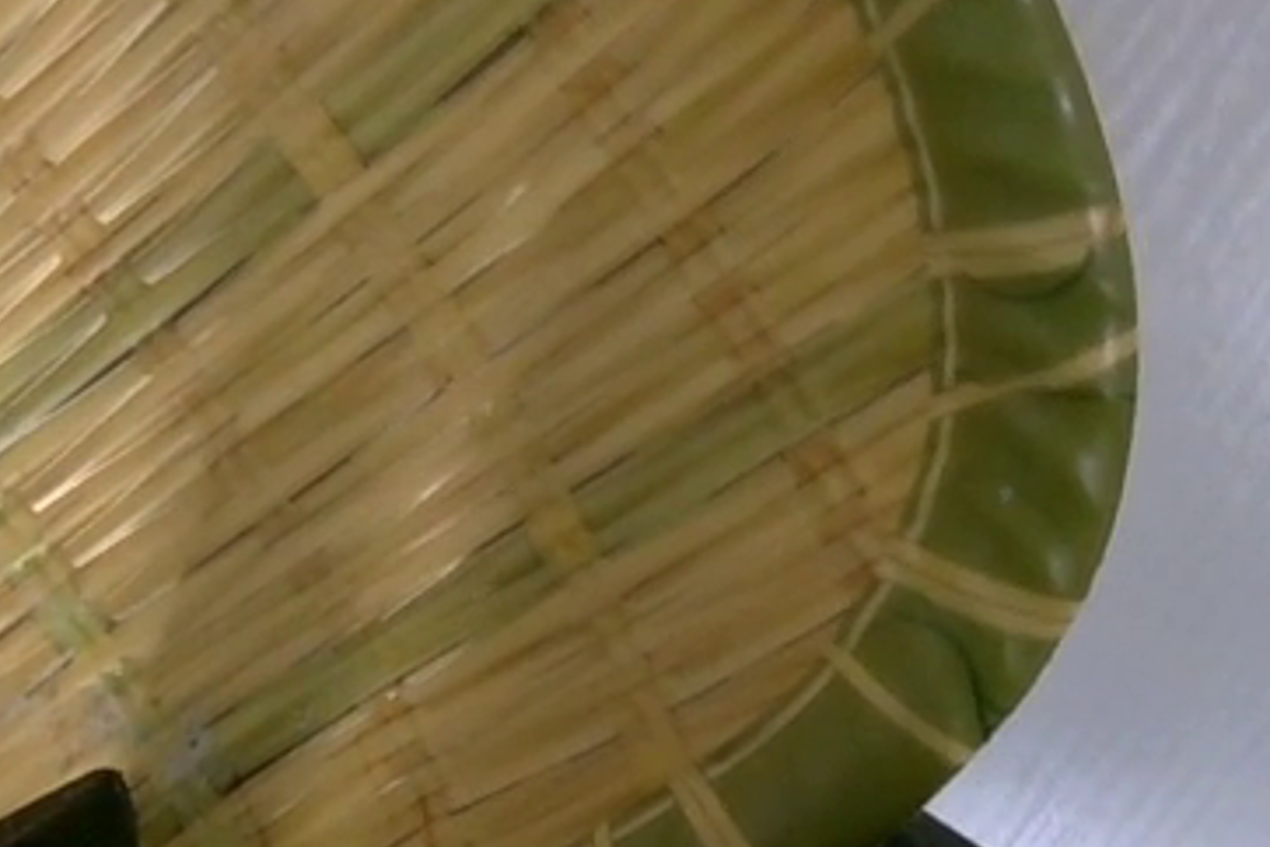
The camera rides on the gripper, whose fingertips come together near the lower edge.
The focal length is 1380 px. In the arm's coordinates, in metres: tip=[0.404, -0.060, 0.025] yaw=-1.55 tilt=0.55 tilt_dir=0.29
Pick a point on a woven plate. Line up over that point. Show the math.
Woven plate: at (425, 334)
Where the gripper would land: (477, 807)
Gap right in the image ≈ -0.005 m
Gap up in the image ≈ 0.050 m
Image right, in the arm's axes = (cos(yaw), sin(yaw)) = (cos(-1.55), sin(-1.55)) = (0.021, -1.000)
Image up, in the arm's axes = (-sin(yaw), cos(yaw)) = (1.000, 0.021)
Move = gap right × image right + gap up × image up = -0.005 × (0.021, -1.000) + 0.050 × (1.000, 0.021) = (0.050, 0.006) m
New position = tip + move = (0.404, -0.060) + (0.050, 0.006) = (0.454, -0.054) m
Distance to move = √(0.050² + 0.006²) = 0.050 m
Already lined up (within 0.02 m)? 0.050 ≥ 0.02, so no
